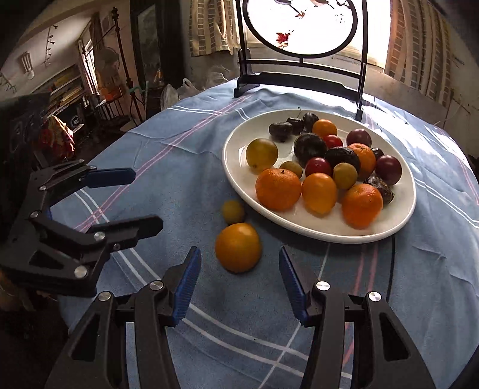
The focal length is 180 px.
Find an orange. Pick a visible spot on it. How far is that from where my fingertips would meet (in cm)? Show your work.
Where the fingertips would meet: pixel (242, 254), depth ≈ 12.9 cm
Orange: pixel (238, 247), depth ≈ 13.6 cm
Ahead = object depth - fingertip depth = 13.6 - 12.9 = 0.7 cm
Right of the fingertips ≈ -0.3 cm
Down from the fingertips ≈ -0.4 cm
Straight-line distance = √(ahead² + right² + down²) = √(0.7² + (-0.3)² + (-0.4)²) = 0.9 cm
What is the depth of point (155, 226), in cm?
12.2
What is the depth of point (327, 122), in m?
0.23
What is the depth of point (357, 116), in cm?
34.8
